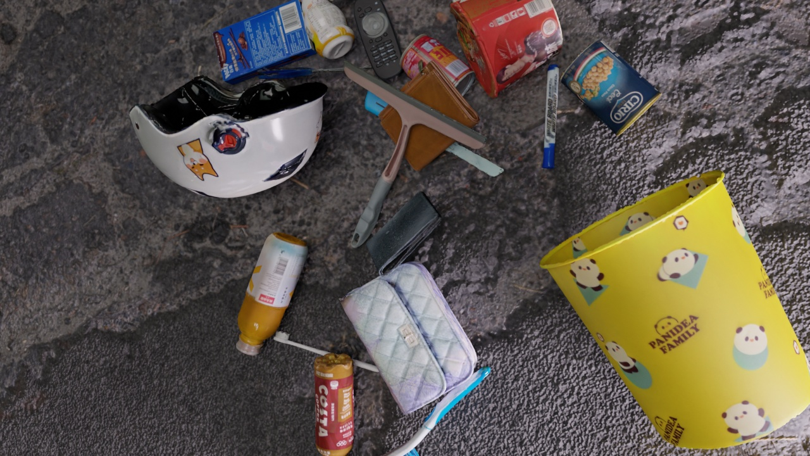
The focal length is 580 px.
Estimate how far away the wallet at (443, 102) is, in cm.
81.8
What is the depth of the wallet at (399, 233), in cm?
83.5
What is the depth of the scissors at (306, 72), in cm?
87.0
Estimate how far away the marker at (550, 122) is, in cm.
81.9
